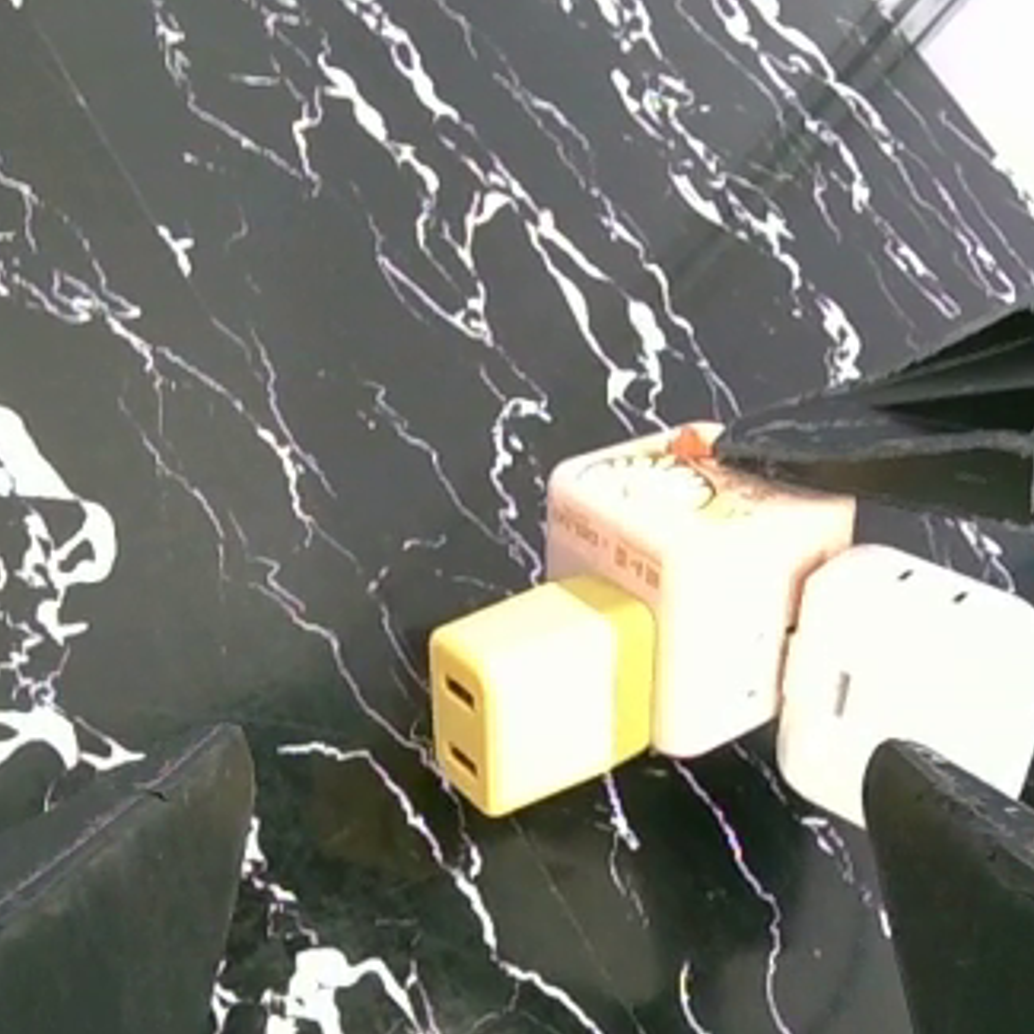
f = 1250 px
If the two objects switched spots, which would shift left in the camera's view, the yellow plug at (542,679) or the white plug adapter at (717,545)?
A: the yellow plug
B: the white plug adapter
B: the white plug adapter
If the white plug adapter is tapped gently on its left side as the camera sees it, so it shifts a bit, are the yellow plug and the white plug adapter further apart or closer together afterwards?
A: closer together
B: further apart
B: further apart
